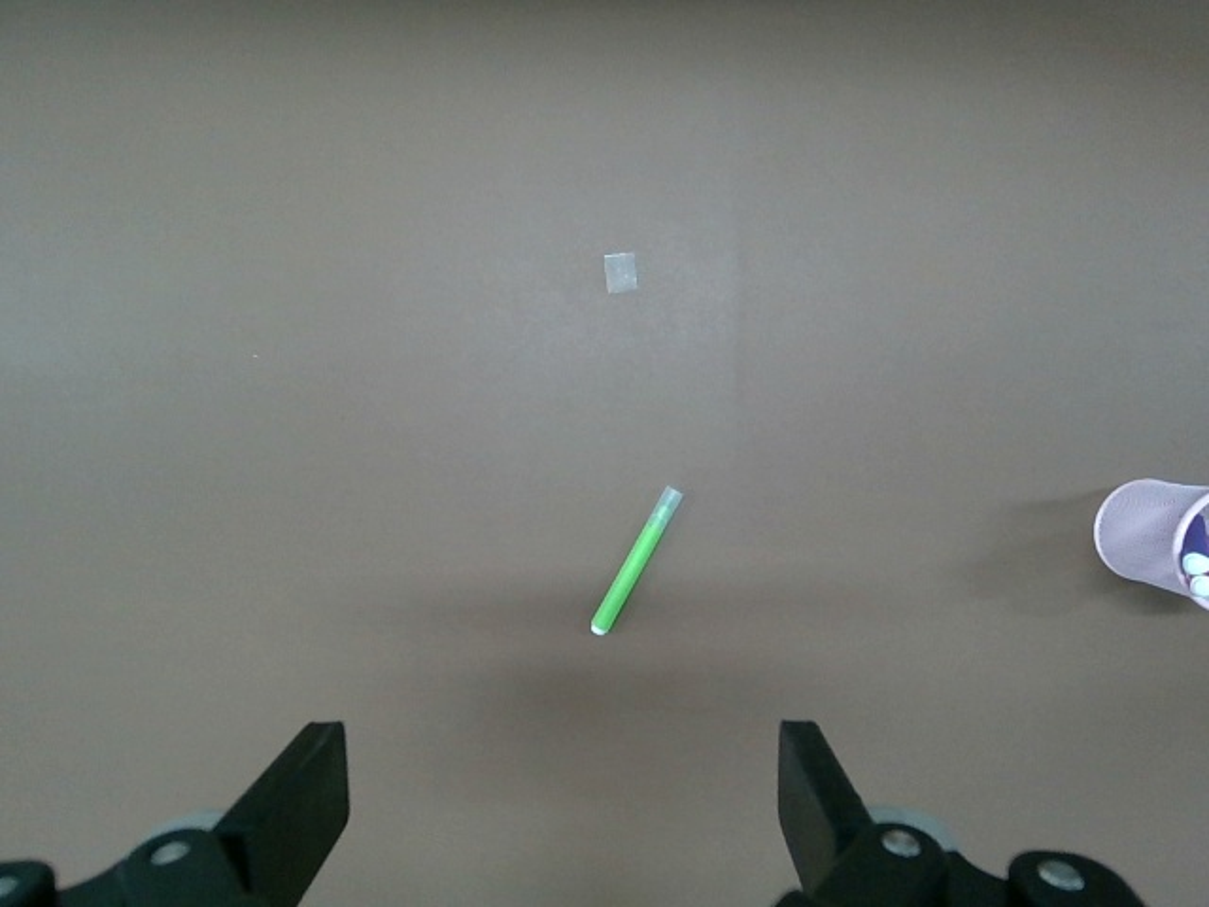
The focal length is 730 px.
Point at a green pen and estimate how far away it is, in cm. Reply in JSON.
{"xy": [648, 539], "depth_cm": 57.8}
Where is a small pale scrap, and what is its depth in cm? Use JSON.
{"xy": [618, 265], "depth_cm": 57.3}
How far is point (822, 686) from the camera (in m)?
0.59
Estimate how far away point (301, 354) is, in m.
0.59
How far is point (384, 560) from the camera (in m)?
0.59
